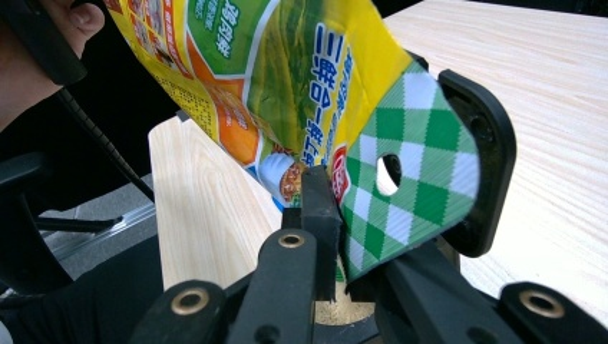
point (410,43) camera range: 484 mm
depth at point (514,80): 348 mm
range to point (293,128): 141 mm
